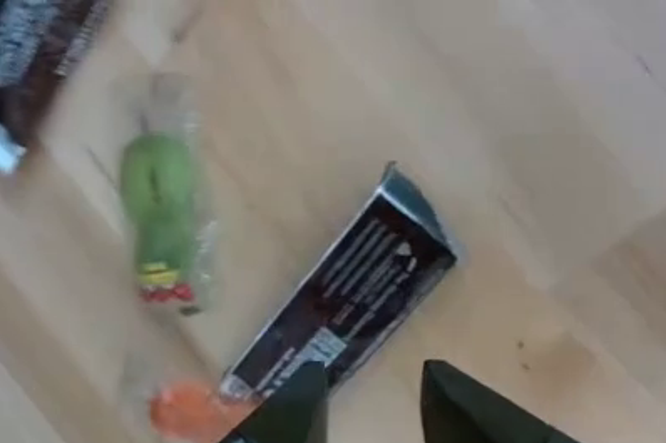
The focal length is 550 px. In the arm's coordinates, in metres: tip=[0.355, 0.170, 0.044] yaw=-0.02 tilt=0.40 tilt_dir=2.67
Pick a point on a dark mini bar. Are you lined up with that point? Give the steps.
Dark mini bar: at (342, 288)
Where the gripper would land: (431, 333)
Offset right in the picture ≈ -0.022 m
Offset up in the picture ≈ 0.013 m
Picture right, in the arm's axes = (cos(yaw), sin(yaw)) = (cos(-0.02), sin(-0.02)) = (1.000, -0.020)
Picture up, in the arm's axes = (-sin(yaw), cos(yaw)) = (0.020, 1.000)
Move = offset right × picture right + offset up × picture up = -0.022 × (1.000, -0.020) + 0.013 × (0.020, 1.000) = (-0.022, 0.013) m
Goal = tip + move = (0.355, 0.170) + (-0.022, 0.013) = (0.333, 0.183) m
Length of the move = √((-0.022)² + 0.013²) = 0.026 m
Lined up (within 0.02 m)? 0.026 ≥ 0.02, so no
